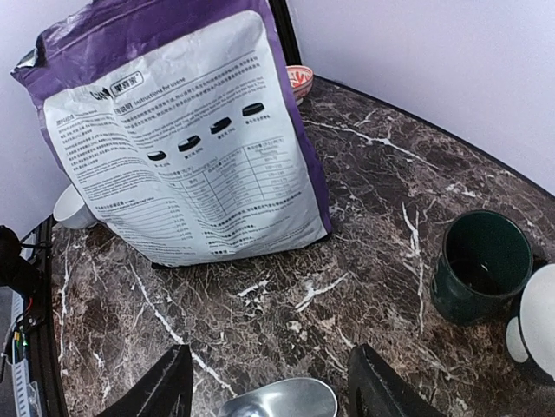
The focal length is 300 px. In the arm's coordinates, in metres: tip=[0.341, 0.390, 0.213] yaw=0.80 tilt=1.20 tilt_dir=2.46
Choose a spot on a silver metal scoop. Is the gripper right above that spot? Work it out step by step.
Silver metal scoop: pixel (296, 397)
Going straight down, the gripper lands at: (315, 400)
Gap right in the picture ≈ -0.016 m
Gap up in the picture ≈ 0.004 m
Picture right, in the arm's axes = (cos(yaw), sin(yaw)) = (cos(0.80), sin(0.80)) = (0.697, 0.717)
Picture up, in the arm's axes = (-sin(yaw), cos(yaw)) = (-0.717, 0.697)
Move = gap right × picture right + gap up × picture up = -0.016 × (0.697, 0.717) + 0.004 × (-0.717, 0.697) = (-0.014, -0.009) m
New position = tip + move = (0.341, 0.390) + (-0.014, -0.009) = (0.327, 0.381) m
Distance to move = √((-0.014)² + (-0.009)²) = 0.017 m
Lined up (within 0.02 m)? 0.017 < 0.02, so yes
